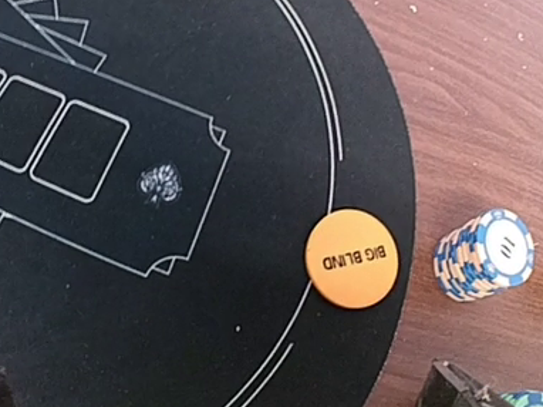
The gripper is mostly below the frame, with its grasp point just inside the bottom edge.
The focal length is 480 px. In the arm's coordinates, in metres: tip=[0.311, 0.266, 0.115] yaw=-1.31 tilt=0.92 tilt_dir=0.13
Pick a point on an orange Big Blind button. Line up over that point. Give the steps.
Orange Big Blind button: pixel (351, 249)
Going straight down, the gripper lands at: (180, 396)
Offset right in the picture ≈ 0.081 m
Offset up in the picture ≈ 0.065 m
Picture right, in the arm's axes = (cos(yaw), sin(yaw)) = (cos(-1.31), sin(-1.31)) = (0.258, -0.966)
Picture up, in the arm's axes = (-sin(yaw), cos(yaw)) = (0.966, 0.258)
Move = offset right × picture right + offset up × picture up = 0.081 × (0.258, -0.966) + 0.065 × (0.966, 0.258) = (0.084, -0.061) m
Target = tip + move = (0.311, 0.266) + (0.084, -0.061) = (0.395, 0.205) m
Length of the move = √(0.084² + (-0.061)²) = 0.104 m
Lined up to begin with (within 0.02 m)? 0.104 ≥ 0.02, so no
